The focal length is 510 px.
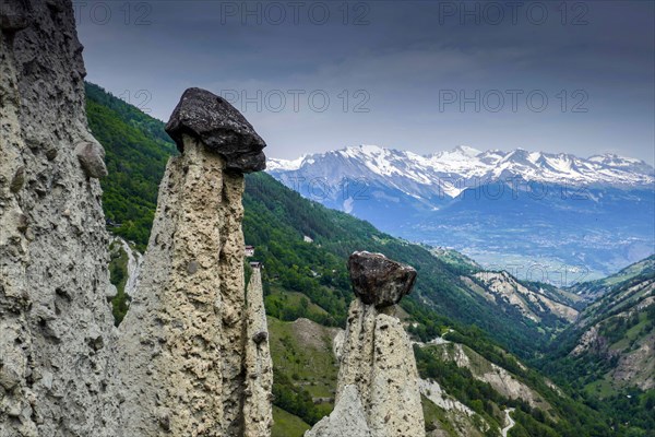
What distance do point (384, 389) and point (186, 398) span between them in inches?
275

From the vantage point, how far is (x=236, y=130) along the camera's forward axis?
43.6 feet

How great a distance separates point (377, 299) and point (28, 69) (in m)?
12.9

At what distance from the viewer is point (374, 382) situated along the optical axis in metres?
16.9

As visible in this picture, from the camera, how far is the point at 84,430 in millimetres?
8078

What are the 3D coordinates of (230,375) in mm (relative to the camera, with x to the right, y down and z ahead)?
(-2697, 4372, 14367)

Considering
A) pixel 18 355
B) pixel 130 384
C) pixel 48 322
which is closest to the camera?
pixel 18 355

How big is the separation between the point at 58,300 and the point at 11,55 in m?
3.67

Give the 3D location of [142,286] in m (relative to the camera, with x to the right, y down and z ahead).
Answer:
(-4.65, 1.71, 12.94)

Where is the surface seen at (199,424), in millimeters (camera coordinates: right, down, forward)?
(-3123, 5010, 12531)

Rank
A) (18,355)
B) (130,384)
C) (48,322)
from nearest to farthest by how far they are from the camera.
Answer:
(18,355) < (48,322) < (130,384)

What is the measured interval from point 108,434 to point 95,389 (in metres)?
0.84

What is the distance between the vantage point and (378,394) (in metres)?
16.7

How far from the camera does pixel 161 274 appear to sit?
12.7m

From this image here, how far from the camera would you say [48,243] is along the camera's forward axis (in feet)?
26.3

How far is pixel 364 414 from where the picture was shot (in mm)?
16406

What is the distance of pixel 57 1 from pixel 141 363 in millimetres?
8143

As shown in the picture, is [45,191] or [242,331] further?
[242,331]

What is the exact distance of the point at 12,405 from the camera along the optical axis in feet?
20.8

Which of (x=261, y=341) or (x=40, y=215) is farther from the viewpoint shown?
(x=261, y=341)

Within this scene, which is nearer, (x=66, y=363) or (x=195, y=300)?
(x=66, y=363)

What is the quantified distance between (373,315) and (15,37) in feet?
44.4

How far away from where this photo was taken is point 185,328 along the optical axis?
1249 centimetres
